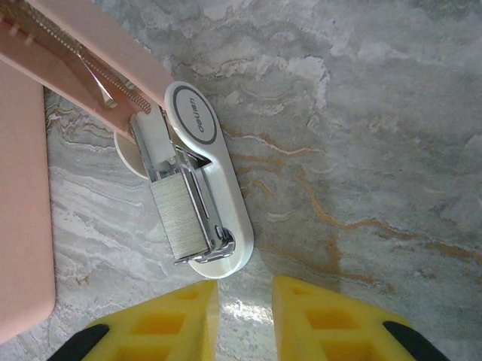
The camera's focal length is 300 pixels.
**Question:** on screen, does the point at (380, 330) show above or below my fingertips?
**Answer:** below

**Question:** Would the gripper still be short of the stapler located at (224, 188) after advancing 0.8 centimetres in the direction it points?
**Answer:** yes

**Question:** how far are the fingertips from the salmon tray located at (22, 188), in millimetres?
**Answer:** 132

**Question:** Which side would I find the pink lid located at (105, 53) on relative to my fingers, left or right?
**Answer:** left

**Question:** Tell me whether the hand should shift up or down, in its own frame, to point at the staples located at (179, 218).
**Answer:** up

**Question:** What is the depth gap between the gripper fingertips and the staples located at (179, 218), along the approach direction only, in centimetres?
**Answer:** 1.2

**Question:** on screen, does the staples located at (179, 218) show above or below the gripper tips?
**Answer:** above

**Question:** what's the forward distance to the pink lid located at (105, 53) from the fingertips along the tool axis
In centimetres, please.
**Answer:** 0.8

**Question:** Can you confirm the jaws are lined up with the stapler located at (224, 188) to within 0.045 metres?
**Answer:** yes

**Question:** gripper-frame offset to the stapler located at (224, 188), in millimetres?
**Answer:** left: 7 / up: 28 / forward: 18

